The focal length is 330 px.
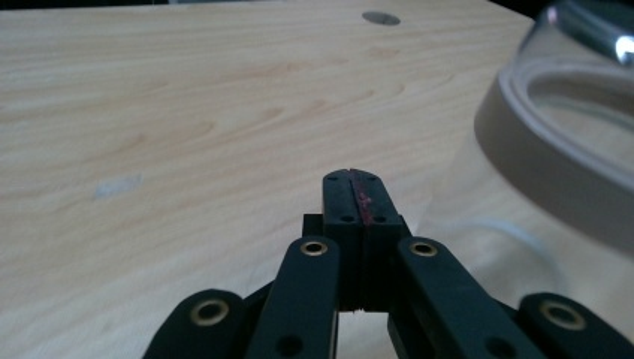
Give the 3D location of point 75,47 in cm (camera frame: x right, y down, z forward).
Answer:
(-20.2, -11.1, 26.9)

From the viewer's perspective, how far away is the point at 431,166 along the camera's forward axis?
0.210 metres

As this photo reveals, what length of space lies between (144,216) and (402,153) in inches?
6.21

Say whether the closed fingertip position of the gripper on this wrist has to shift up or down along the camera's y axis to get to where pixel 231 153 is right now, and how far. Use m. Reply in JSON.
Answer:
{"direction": "up", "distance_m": 0.024}

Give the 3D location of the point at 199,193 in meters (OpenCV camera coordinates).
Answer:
(-0.063, 0.007, 0.173)

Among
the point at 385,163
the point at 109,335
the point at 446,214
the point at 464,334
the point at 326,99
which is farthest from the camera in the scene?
the point at 326,99

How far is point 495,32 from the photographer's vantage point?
421 millimetres

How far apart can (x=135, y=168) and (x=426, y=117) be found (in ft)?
0.674

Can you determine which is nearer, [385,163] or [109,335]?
[109,335]

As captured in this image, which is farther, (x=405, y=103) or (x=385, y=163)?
(x=405, y=103)

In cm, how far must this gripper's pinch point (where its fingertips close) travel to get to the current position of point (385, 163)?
10.1

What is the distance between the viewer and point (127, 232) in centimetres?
15.1

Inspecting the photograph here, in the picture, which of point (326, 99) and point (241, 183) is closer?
point (241, 183)

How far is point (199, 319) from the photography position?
55 mm

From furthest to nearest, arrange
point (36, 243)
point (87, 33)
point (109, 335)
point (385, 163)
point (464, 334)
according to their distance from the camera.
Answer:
point (87, 33) → point (385, 163) → point (36, 243) → point (109, 335) → point (464, 334)

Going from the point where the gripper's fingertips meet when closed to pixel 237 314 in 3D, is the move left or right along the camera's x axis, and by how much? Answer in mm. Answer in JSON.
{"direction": "left", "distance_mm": 24}

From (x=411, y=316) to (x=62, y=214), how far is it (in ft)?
0.547

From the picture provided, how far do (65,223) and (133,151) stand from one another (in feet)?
0.179

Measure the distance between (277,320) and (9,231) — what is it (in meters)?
0.162

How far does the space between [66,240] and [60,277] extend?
0.019 meters

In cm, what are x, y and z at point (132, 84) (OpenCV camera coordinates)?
(-13.8, -7.1, 24.0)

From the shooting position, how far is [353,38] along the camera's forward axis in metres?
0.350

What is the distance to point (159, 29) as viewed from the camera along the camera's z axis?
31.2 centimetres

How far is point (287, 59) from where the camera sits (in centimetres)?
29.7

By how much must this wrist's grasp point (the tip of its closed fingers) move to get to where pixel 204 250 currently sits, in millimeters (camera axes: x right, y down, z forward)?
(-62, 25, 36)

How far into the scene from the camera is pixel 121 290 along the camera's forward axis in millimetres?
132

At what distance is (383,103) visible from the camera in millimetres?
259
